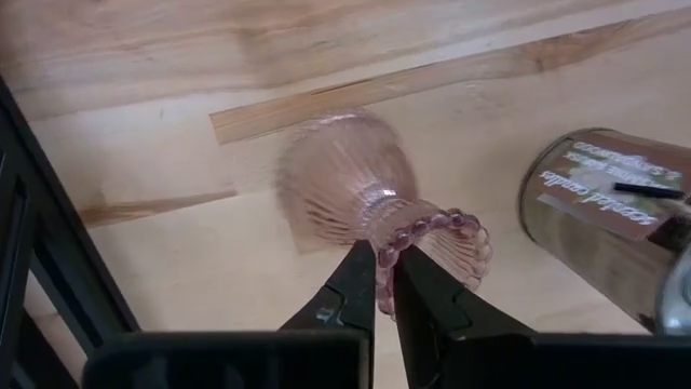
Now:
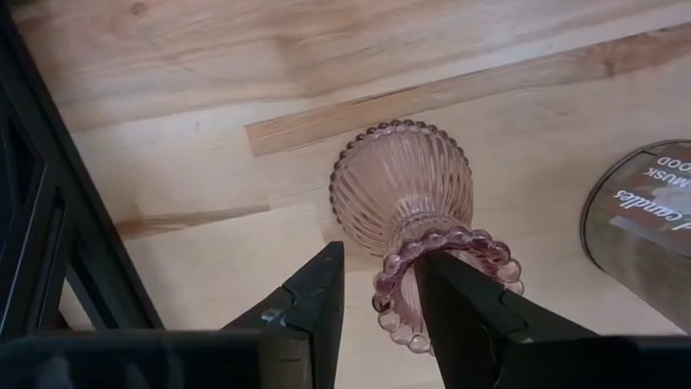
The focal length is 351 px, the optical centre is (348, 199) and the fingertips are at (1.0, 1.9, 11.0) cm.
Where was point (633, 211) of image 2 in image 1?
[554, 188]
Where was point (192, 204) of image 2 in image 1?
[158, 191]
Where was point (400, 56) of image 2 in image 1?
[355, 50]
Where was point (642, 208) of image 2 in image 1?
[561, 185]
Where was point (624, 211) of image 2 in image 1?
[547, 188]
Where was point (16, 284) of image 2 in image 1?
out of view
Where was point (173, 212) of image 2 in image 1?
[138, 199]
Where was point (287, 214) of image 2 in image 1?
[252, 199]
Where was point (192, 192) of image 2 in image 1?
[158, 180]
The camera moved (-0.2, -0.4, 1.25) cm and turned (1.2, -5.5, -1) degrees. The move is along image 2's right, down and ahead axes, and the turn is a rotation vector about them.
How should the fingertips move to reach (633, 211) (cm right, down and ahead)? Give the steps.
Match in image 1: (554, 188)
Lens distortion: small, but the point shifts too little to triangulate reliably
Depth by eye ≈ 14.0 cm
Right of the camera = (x − centre x) × depth ÷ focal length = (633 − 348) × 14.0 ÷ 351 = 11.4 cm
Down from the camera = (y − centre y) × depth ÷ focal length = (211 − 199) × 14.0 ÷ 351 = 0.5 cm
Offset = (right, down, depth) − fingertips = (11.4, 0.5, 14.0) − (1.0, 1.9, 11.0) = (10.4, -1.4, 3.0) cm
Between the fingers? no
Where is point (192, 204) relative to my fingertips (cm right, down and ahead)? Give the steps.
Match in image 1: (158, 191)
Lens distortion: small
With the camera's turn undone = (158, 191) rotated by (-1.2, 5.5, 1) degrees = (200, 196)
Shift in x = 200 − 192 = 8 px, too small to triangulate
Depth by eye ≈ 17.0 cm
Right of the camera = (x − centre x) × depth ÷ focal length = (192 − 348) × 17.0 ÷ 351 = -7.6 cm
Down from the camera = (y − centre y) × depth ÷ focal length = (204 − 199) × 17.0 ÷ 351 = 0.2 cm
Offset = (right, down, depth) − fingertips = (-7.6, 0.2, 17.0) − (1.0, 1.9, 11.0) = (-8.6, -1.7, 6.0) cm
Between the fingers? no
